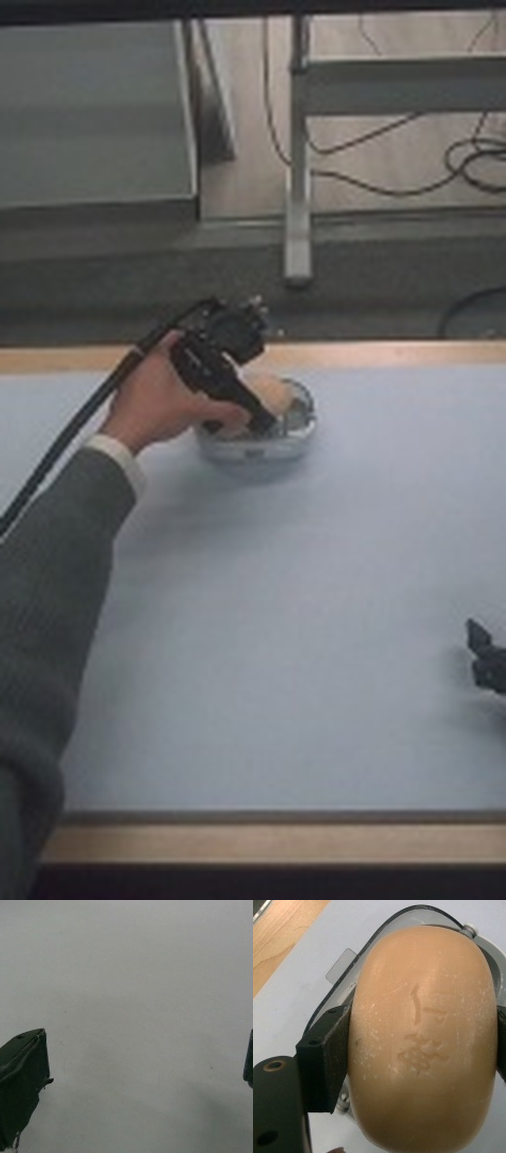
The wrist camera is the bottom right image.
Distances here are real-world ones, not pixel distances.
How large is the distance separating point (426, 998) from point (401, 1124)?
0.04m

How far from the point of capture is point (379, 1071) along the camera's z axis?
2.97 inches

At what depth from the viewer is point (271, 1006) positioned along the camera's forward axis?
0.21 meters

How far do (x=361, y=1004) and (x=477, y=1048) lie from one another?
4.3 centimetres

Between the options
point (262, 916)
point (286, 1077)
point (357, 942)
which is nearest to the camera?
point (286, 1077)

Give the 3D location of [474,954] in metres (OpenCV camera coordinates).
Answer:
(0.035, -0.026, 0.081)

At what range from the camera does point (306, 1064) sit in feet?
0.24

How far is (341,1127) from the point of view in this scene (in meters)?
0.18

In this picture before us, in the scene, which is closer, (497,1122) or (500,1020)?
(500,1020)

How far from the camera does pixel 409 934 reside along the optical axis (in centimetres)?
8.6

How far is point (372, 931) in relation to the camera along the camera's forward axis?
0.20m

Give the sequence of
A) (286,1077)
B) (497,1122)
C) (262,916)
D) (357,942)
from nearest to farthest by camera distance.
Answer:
(286,1077), (497,1122), (357,942), (262,916)

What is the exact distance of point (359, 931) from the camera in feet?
0.66

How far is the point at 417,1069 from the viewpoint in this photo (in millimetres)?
72

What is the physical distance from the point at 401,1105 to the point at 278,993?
16.9cm

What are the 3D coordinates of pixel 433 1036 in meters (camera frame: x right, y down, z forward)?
(0.017, 0.003, 0.072)

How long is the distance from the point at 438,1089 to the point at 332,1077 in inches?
1.36

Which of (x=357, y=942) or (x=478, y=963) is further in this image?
(x=357, y=942)

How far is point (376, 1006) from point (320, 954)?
144 millimetres

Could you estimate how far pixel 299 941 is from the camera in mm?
209

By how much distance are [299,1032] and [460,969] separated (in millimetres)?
154

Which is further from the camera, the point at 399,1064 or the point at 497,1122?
the point at 497,1122

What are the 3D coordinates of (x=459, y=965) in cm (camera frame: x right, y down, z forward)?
(2.8, -2.1, 7.7)
